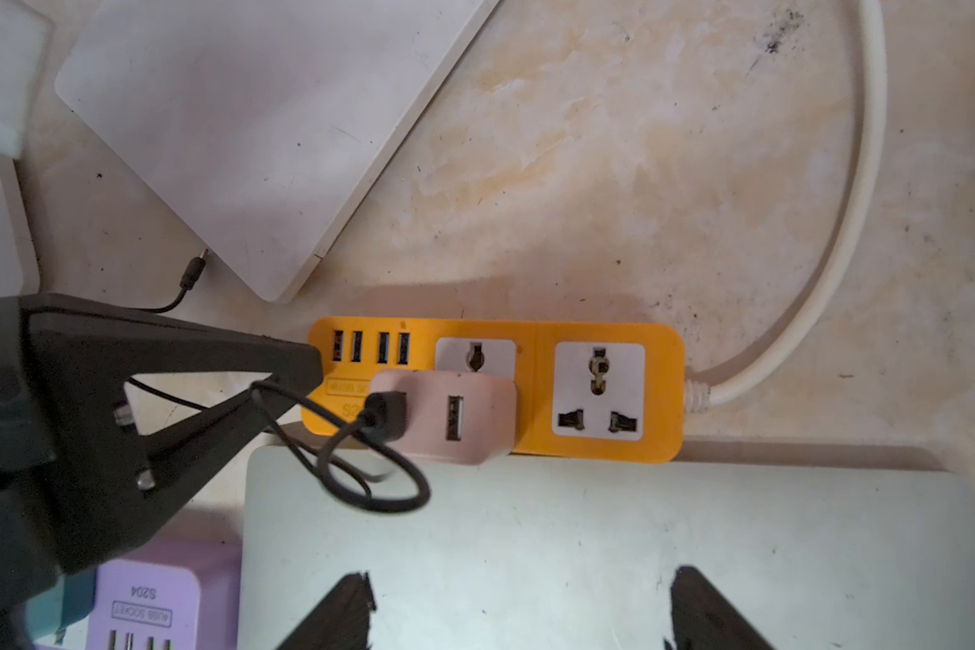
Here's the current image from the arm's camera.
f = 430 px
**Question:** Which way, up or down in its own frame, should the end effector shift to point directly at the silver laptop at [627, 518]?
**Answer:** down

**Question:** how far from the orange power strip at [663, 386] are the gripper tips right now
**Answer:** about 0.093 m

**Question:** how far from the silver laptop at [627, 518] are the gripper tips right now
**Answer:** about 0.088 m

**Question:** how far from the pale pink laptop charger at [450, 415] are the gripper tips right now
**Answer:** about 0.052 m

